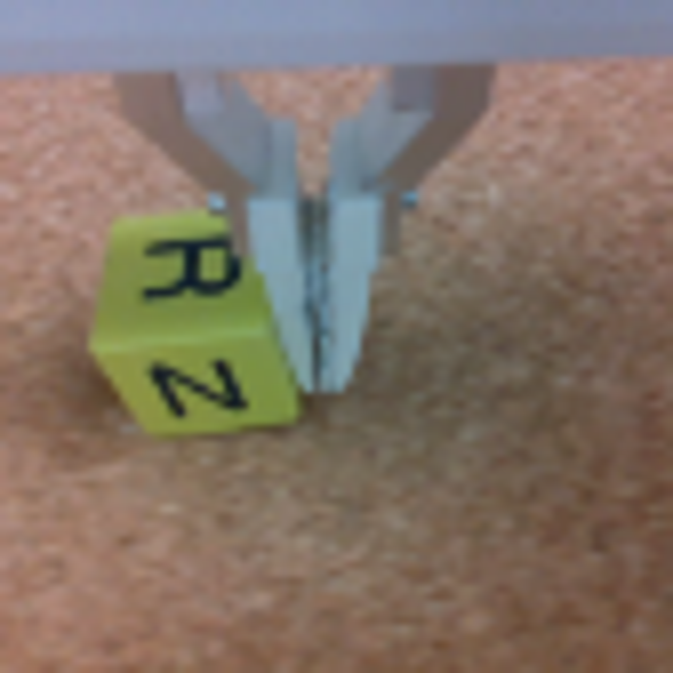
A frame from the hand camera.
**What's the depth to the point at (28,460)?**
The depth at the point at (28,460) is 18 centimetres.

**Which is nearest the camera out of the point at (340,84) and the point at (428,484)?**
Comparing how far the point at (340,84) and the point at (428,484) are from the camera, the nearer is the point at (428,484).

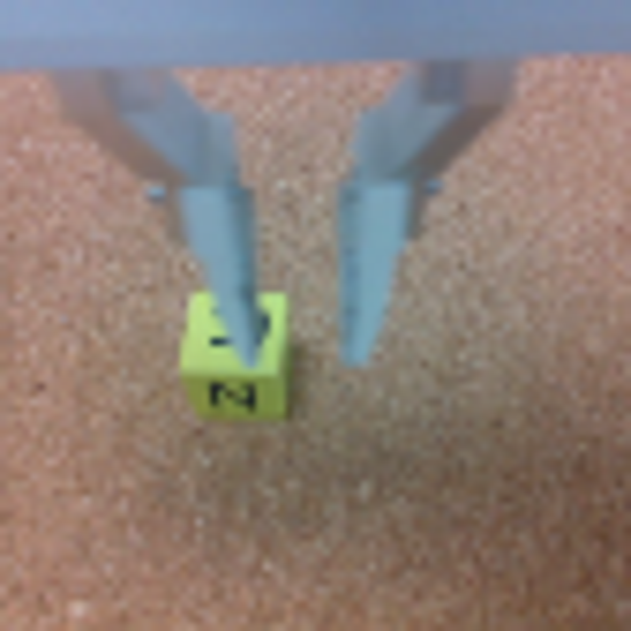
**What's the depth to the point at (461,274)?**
The depth at the point at (461,274) is 33 centimetres.

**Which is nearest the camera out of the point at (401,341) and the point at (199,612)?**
Comparing how far the point at (401,341) and the point at (199,612) are from the camera, the nearer is the point at (199,612).

